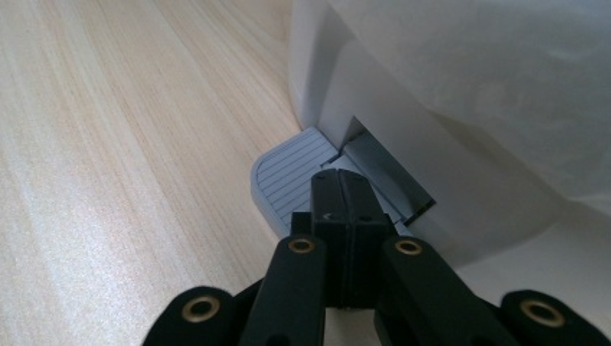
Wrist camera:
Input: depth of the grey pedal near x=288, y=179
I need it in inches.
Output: about 4.6 inches
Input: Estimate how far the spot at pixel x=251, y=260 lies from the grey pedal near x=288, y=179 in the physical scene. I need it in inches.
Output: about 1.3 inches
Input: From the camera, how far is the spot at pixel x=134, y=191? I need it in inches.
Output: about 4.6 inches
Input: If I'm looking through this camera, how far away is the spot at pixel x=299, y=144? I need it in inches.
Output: about 4.9 inches
